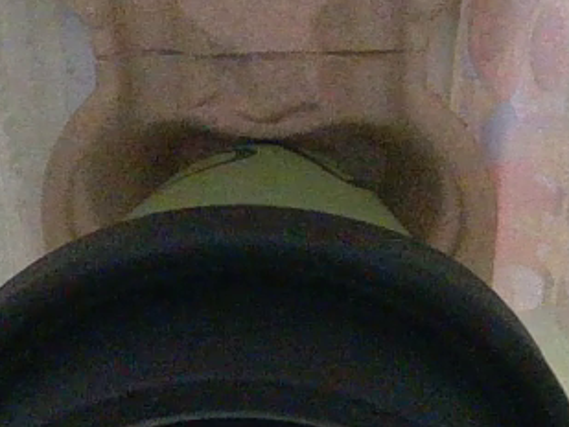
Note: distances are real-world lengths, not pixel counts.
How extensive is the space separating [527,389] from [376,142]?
0.11m

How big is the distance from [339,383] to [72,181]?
0.13 meters

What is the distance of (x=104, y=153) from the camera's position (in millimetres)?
183

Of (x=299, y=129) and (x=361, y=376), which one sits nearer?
(x=361, y=376)

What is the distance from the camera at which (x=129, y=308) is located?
81 millimetres

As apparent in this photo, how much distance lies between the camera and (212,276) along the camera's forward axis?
8.3 centimetres

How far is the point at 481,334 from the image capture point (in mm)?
85

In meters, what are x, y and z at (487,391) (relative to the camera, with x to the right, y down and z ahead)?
(0.025, 0.022, 0.086)

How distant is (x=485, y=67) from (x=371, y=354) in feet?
0.44

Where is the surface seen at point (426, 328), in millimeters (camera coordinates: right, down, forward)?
(17, 14, 86)

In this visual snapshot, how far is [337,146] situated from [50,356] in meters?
0.12

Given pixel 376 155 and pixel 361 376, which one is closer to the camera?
pixel 361 376

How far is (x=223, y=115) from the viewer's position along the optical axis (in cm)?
18.4

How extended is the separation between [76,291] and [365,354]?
3.3cm

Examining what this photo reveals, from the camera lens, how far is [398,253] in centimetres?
8.5

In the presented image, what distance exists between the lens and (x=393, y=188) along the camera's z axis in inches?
7.34

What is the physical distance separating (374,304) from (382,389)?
1.4 cm

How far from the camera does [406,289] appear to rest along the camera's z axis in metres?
0.08

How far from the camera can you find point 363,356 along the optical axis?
77 millimetres

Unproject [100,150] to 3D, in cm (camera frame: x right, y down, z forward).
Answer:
(-4.6, -1.6, 18.2)
